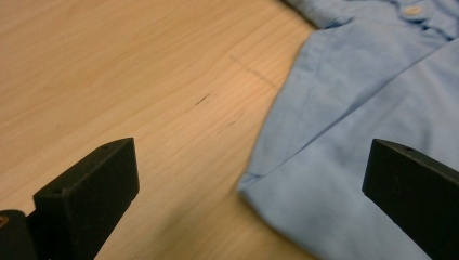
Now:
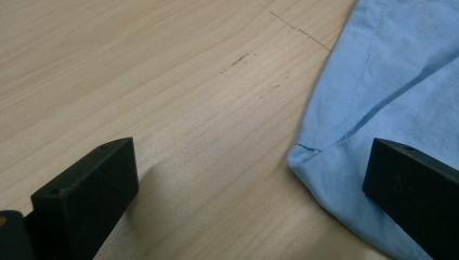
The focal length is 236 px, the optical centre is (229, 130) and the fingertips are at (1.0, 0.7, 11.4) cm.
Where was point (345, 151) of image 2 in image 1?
[284, 176]
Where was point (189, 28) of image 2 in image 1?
[160, 72]
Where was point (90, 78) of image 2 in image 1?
[71, 119]
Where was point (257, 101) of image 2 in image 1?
[215, 136]
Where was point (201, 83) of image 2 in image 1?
[169, 122]
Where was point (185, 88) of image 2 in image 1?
[155, 126]
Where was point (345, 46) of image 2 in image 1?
[290, 86]
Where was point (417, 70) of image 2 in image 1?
[345, 107]
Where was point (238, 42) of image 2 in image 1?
[202, 84]
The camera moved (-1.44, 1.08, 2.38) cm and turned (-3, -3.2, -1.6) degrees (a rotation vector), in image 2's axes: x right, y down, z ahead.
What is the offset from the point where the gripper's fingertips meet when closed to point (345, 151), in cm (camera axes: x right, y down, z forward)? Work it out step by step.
In image 1: (284, 176)
Lens distortion: small
With the camera's turn undone = (284, 176) rotated by (3, 3.2, 1.6) degrees = (296, 166)
Disparity in x = 296 - 345 = -49 px
Pixels from centre = 296 - 229 = 67 px
Depth = (focal length * move right - pixels from centre * move ahead) / disparity = (236 * (-1.44) - 67 * 2.38) / (-49) = (-339.84 - 159.46) / (-49) = -499.3 / (-49) = 10.2 cm
Right of the camera = (x - centre x) * depth / focal length = (345 - 229) * 10.2 / 236 = 5.0 cm
Down from the camera = (y - centre y) * depth / focal length = (151 - 130) * 10.2 / 236 = 0.9 cm
Offset = (right, down, depth) - fingertips = (5.0, 0.9, 10.2) - (1.0, 0.7, 11.4) = (4.0, 0.2, -1.2) cm
Between the fingers? maybe
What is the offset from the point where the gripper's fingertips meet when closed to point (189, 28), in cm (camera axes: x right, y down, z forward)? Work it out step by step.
In image 1: (160, 72)
Lens distortion: small
With the camera's turn undone = (160, 72) rotated by (3, 3.2, 1.6) degrees = (175, 58)
Disparity in y = 58 - 28 = 30 px
Pixels from centre = 58 - 130 = -72 px
Depth = (focal length * move down - pixels from centre * move ahead) / disparity = (236 * 1.08 - (-72) * 2.38) / 30 = (254.88 - (-171.36)) / 30 = 426.24 / 30 = 14.2 cm
Right of the camera = (x - centre x) * depth / focal length = (189 - 229) * 14.2 / 236 = -2.4 cm
Down from the camera = (y - centre y) * depth / focal length = (28 - 130) * 14.2 / 236 = -6.1 cm
Offset = (right, down, depth) - fingertips = (-2.4, -6.1, 14.2) - (1.0, 0.7, 11.4) = (-3.4, -6.8, 2.8) cm
Between the fingers? no
